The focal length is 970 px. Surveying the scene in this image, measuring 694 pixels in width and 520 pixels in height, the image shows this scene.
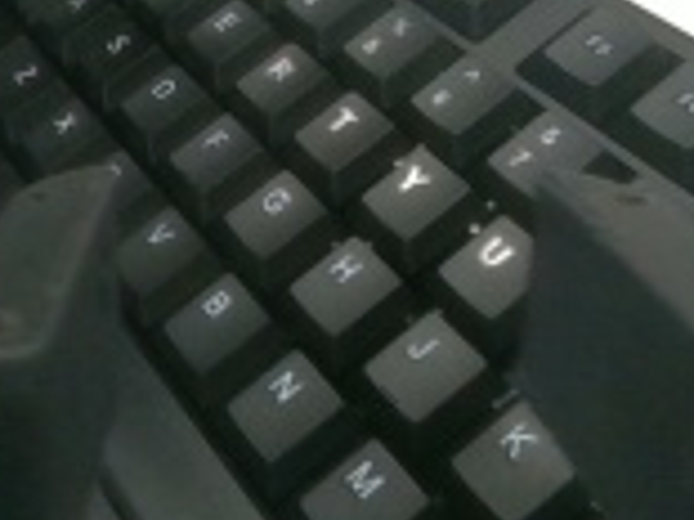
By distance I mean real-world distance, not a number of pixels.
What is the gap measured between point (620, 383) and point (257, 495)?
7.4 cm

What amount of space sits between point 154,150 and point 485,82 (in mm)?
62

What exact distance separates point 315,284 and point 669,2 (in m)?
0.100

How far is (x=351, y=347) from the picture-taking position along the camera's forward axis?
15.1cm

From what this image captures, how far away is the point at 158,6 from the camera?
0.647 ft

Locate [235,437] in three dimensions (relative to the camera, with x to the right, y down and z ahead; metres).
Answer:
(-0.017, 0.026, 0.148)

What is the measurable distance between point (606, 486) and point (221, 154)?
0.103m

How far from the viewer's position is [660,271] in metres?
0.081

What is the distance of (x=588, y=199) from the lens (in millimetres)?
93

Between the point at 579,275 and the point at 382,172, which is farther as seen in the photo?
the point at 382,172

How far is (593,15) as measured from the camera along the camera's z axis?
0.171 metres

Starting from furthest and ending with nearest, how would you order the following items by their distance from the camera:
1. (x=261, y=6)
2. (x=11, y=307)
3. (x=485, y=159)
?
(x=261, y=6), (x=485, y=159), (x=11, y=307)

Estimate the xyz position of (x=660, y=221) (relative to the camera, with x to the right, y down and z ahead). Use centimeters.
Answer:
(2.7, -0.4, 8.9)

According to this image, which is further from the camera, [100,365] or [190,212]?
[190,212]

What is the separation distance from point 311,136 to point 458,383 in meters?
0.053

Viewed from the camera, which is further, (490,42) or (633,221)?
(490,42)

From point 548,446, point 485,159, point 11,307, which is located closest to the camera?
point 11,307

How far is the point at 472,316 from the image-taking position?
14.9 centimetres

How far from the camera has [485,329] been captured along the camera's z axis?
0.148 meters

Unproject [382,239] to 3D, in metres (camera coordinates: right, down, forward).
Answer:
(0.005, -0.003, 0.160)

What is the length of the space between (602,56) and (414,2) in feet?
0.128

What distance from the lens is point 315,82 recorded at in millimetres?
177

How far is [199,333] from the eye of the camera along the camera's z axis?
0.156 meters
